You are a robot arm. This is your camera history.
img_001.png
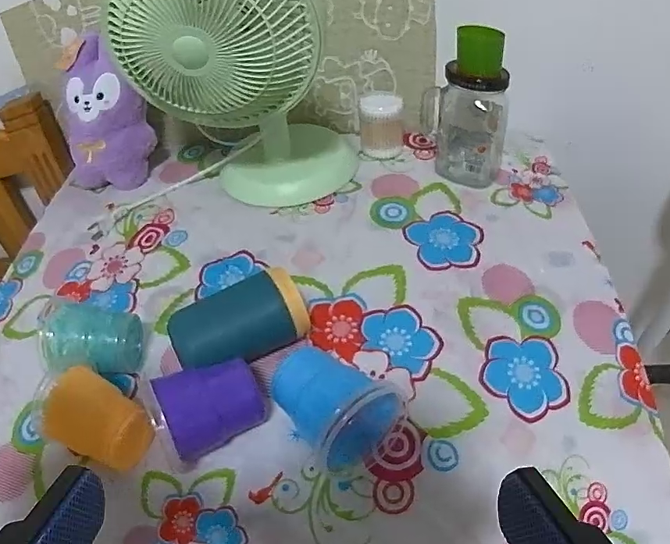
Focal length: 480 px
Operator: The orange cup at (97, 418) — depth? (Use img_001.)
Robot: 30.9 centimetres
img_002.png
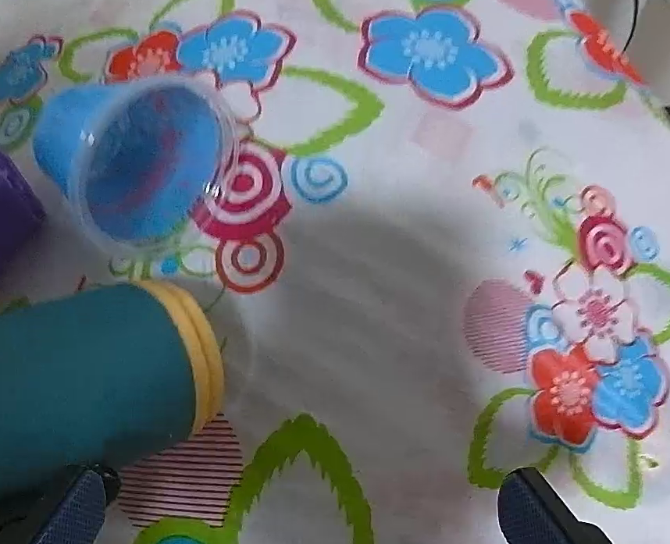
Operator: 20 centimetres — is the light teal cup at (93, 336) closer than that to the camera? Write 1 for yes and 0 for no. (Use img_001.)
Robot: 0
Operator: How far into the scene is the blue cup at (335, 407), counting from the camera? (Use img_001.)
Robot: 29.6 centimetres
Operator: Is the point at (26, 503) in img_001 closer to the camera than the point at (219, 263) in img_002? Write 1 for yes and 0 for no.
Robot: 0
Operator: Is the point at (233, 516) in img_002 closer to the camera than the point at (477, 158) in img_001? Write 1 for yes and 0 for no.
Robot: 1
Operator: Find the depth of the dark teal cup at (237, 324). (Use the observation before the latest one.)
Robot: 37.5 centimetres
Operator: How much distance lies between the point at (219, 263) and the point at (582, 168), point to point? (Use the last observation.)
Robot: 17.5 centimetres
